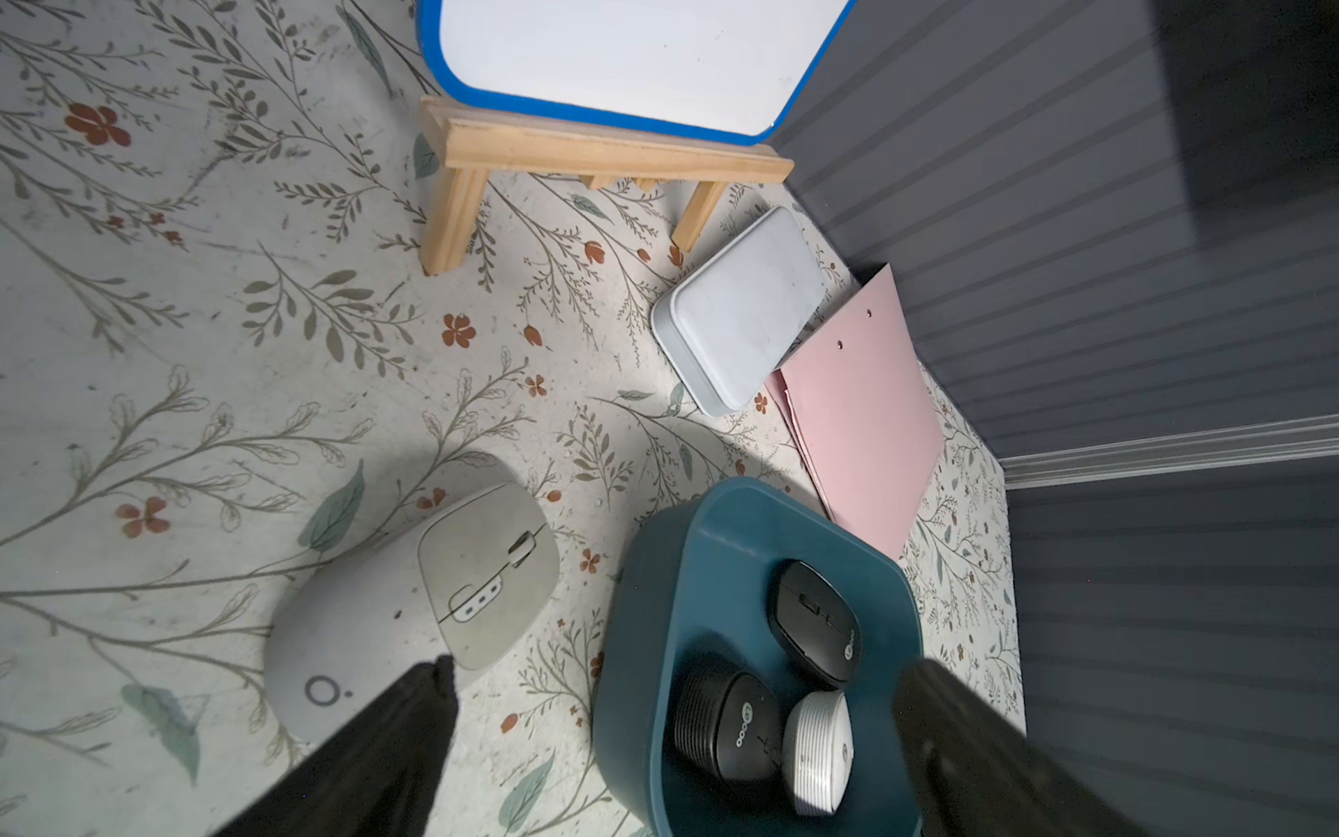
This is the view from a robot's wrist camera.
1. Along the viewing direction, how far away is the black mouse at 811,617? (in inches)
13.0 inches
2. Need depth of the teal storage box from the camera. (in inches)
11.9 inches
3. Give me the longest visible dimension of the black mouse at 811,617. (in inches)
3.5 inches
